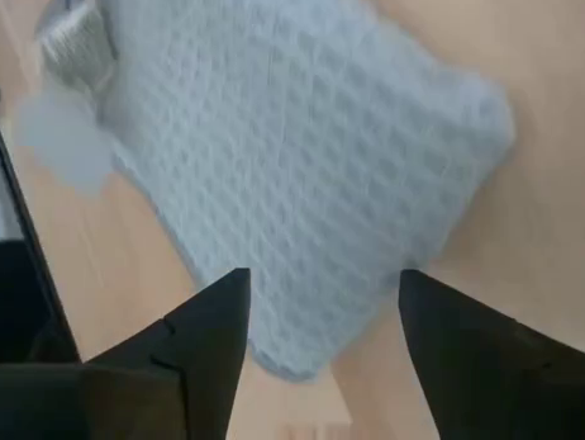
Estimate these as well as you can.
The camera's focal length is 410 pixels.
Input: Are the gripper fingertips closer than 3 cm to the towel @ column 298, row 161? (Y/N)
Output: N
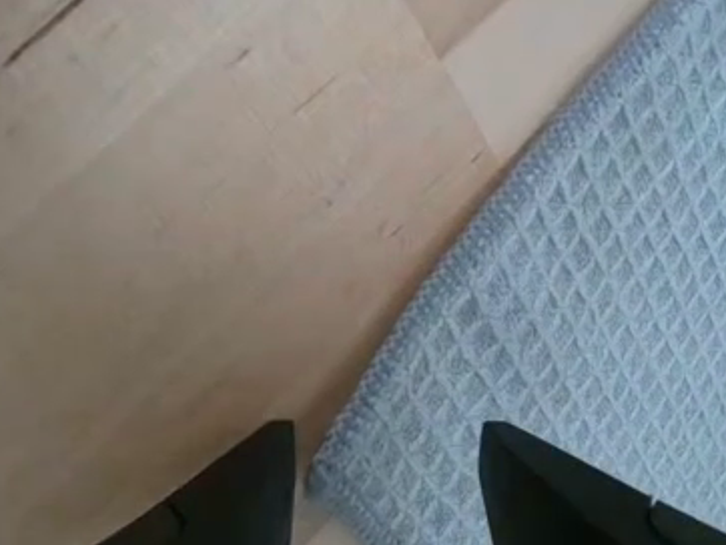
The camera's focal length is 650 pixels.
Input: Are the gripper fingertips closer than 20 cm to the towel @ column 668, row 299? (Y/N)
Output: Y
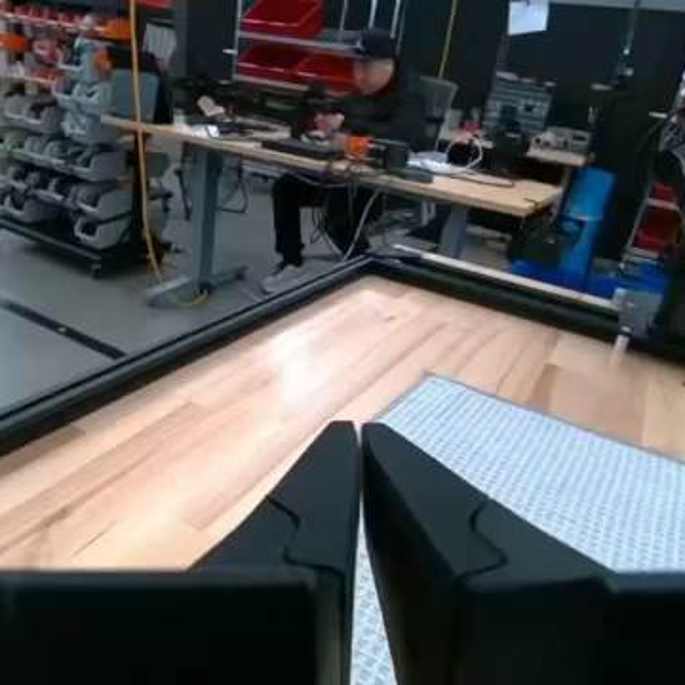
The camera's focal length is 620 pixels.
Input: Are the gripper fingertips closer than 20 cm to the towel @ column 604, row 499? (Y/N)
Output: N
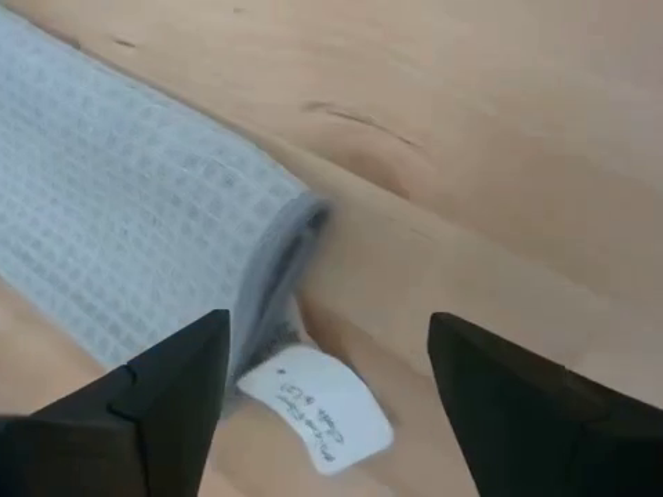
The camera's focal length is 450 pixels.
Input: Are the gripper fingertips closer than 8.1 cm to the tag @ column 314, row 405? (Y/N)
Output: Y
